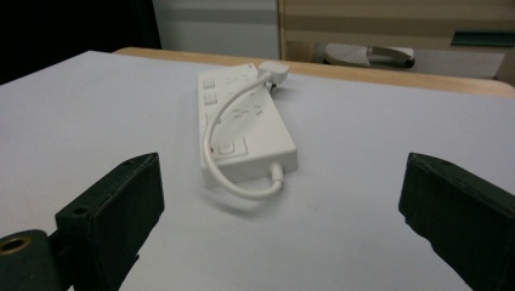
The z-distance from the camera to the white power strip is 251 mm.
